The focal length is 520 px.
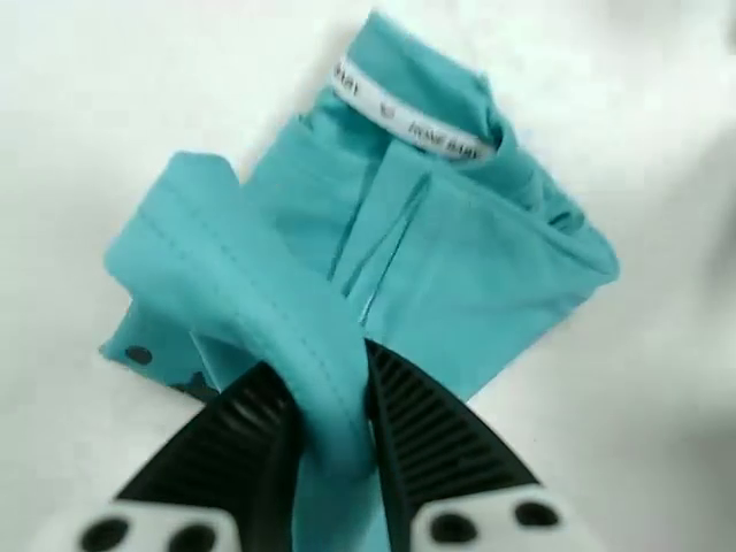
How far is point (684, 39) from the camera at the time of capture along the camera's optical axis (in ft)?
0.62

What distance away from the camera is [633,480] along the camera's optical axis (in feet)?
0.78

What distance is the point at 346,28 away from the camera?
0.636 ft

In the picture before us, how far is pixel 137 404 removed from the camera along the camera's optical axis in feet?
0.79

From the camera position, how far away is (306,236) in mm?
202

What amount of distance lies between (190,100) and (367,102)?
0.232 feet

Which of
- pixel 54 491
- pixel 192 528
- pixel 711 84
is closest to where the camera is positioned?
pixel 192 528

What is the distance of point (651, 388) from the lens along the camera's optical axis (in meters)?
0.23

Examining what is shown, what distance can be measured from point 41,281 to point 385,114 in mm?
165

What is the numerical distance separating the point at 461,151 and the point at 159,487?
0.15 m

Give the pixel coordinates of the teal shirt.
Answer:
(461, 275)

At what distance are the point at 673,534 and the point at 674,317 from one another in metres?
0.11

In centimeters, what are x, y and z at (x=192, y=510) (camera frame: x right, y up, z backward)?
(-2.6, -3.5, -7.7)

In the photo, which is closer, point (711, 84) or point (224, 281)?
point (224, 281)

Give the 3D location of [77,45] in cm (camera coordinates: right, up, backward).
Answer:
(-11.1, 8.8, -20.0)

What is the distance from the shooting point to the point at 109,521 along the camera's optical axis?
0.07 m

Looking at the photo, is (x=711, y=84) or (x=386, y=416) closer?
(x=386, y=416)

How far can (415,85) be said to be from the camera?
189 millimetres
